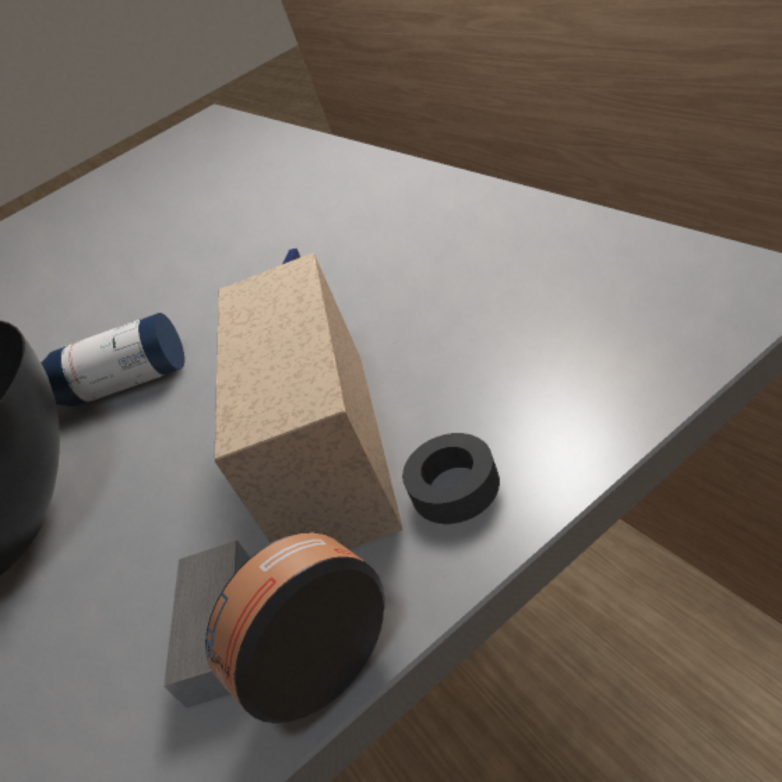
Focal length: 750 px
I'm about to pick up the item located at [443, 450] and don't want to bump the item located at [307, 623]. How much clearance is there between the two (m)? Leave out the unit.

0.06

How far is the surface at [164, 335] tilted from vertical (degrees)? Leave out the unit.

0

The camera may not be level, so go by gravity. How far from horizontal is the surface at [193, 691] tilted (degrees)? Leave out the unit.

90

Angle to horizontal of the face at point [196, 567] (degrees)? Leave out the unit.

0

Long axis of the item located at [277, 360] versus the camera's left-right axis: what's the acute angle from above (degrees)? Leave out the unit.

80

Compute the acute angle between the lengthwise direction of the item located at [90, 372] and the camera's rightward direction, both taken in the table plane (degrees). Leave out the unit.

7

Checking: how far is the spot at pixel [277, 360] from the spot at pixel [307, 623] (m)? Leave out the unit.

0.16

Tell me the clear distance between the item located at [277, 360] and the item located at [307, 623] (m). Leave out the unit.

0.04

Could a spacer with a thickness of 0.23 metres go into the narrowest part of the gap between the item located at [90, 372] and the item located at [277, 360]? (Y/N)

N

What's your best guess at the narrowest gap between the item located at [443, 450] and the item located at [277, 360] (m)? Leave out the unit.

0.01

